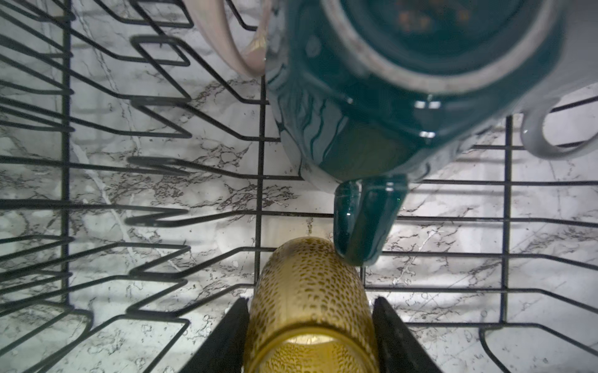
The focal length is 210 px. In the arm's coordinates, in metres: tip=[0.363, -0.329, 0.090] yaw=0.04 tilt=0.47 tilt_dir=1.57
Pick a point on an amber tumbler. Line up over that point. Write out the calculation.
Amber tumbler: pixel (310, 329)
Where the gripper would land: (303, 255)
Gap right in the picture ≈ 0.001 m
Gap up in the picture ≈ 0.006 m (as if seen from straight overhead; perspective puts the point's pixel below the landing spot)
Picture right, in the arm's axes = (cos(yaw), sin(yaw)) = (cos(0.04), sin(0.04)) = (0.999, 0.040)
Picture up, in the arm's axes = (-sin(yaw), cos(yaw)) = (-0.040, 0.999)
Move = gap right × picture right + gap up × picture up = 0.001 × (0.999, 0.040) + 0.006 × (-0.040, 0.999) = (0.001, 0.006) m
Target = tip + move = (0.363, -0.329) + (0.001, 0.006) = (0.364, -0.323) m
Length of the move = √(0.001² + 0.006²) = 0.006 m
Lined up to begin with (within 0.02 m)? 0.006 < 0.02, so yes
